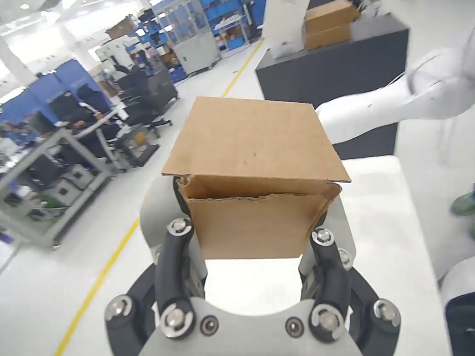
Q1. What is the maximum extent of the small brown cardboard carton @ 259,169? Tell me briefly.
A1. My estimate is 10.8 cm.

Q2. Depth to the small brown cardboard carton @ 259,169, please. Tell me briefly.
A2. Maybe 9.1 cm.

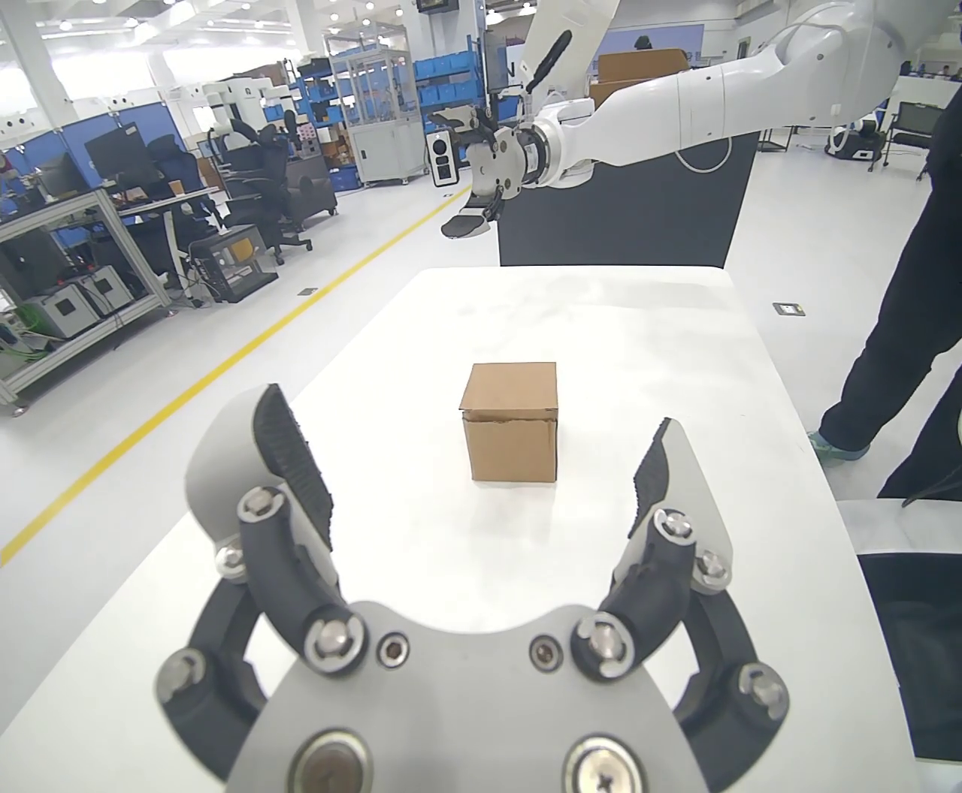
Q3. Depth to the small brown cardboard carton @ 509,403, please. Tell me briefly.
A3. Maybe 30.2 cm.

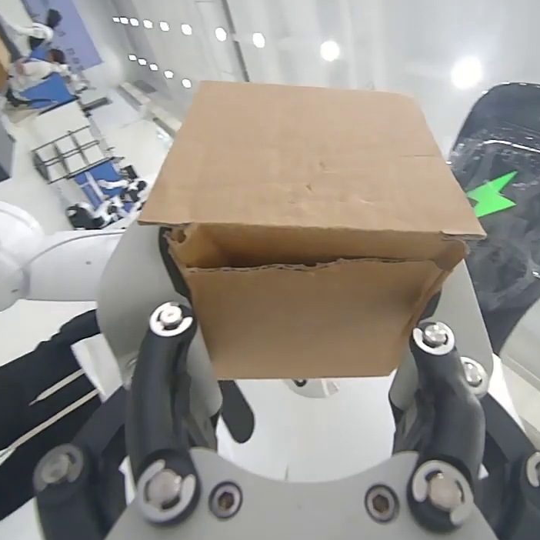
Q4. Depth to the small brown cardboard carton, please. Tell me briefly.
A4. Maybe 9.0 cm.

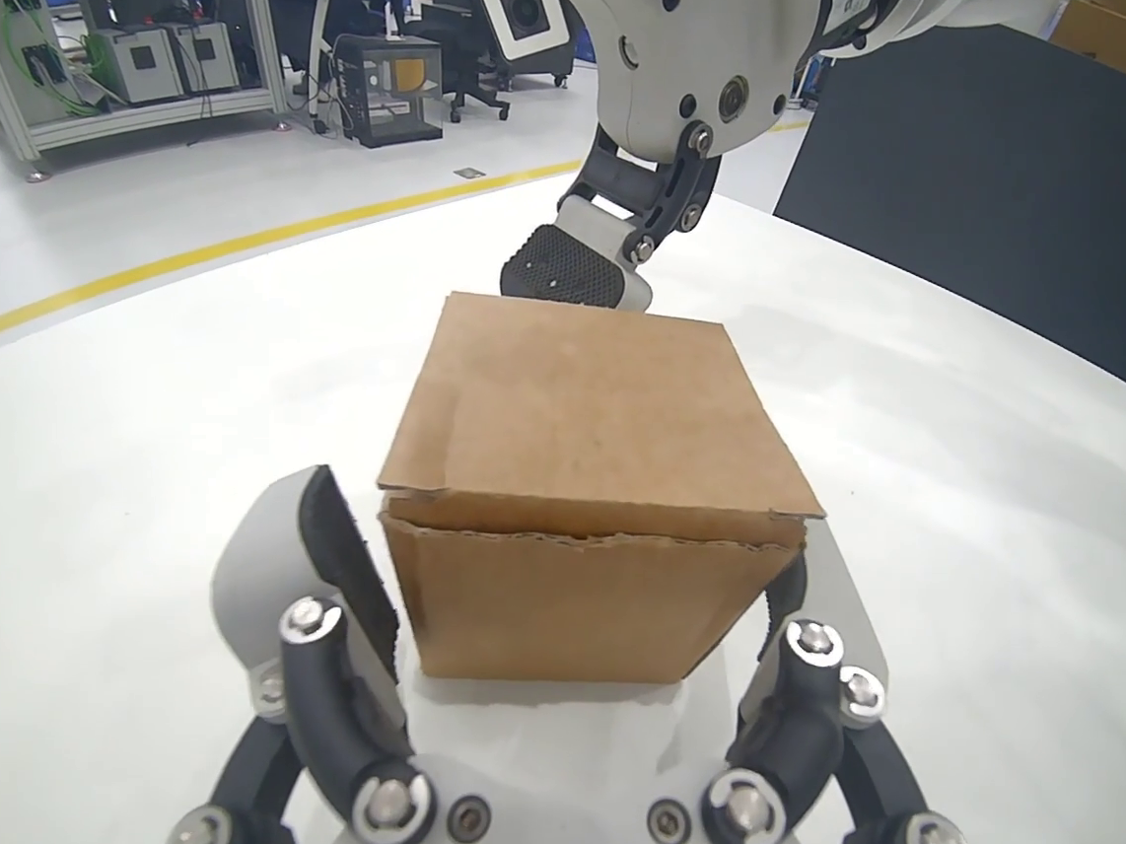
Q5. Depth to the small brown cardboard carton @ 591,480, please. Tell me briefly.
A5. Maybe 8.9 cm.

